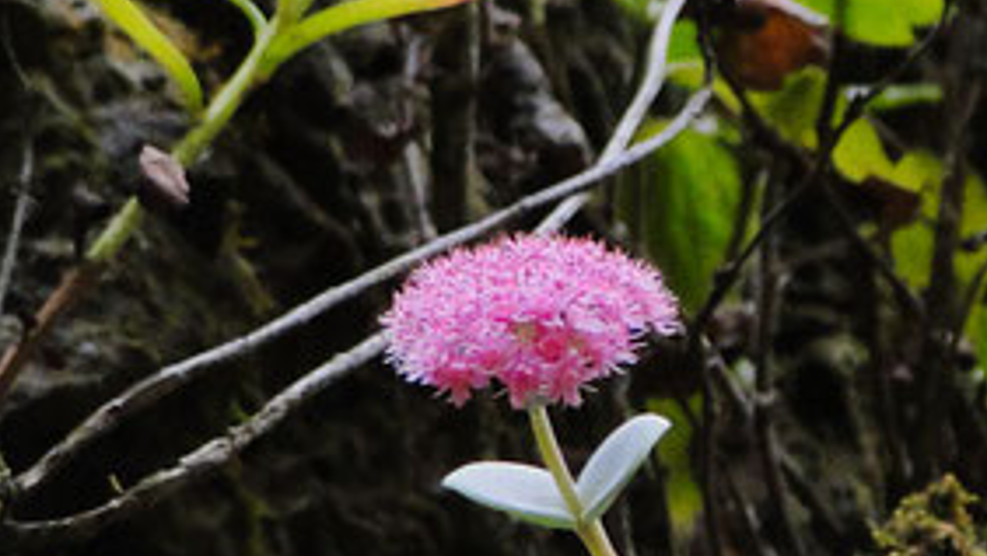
Ranking the pink flower and the thin twig seen at (x=320, y=372) by distance from the camera, which comes out farther? thin twig
Length of the pink flower (longest side)? (in mm) A rough figure will do. 48
